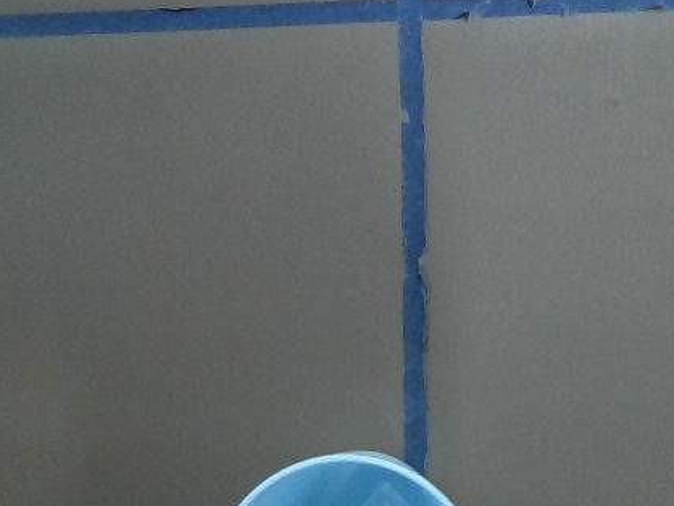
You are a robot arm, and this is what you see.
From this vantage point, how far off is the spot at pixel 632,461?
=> 27.4 cm.
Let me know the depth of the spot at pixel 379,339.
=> 28.8 cm.
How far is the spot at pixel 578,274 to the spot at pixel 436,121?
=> 8.2 cm.
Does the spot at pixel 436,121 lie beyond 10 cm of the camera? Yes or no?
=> Yes.
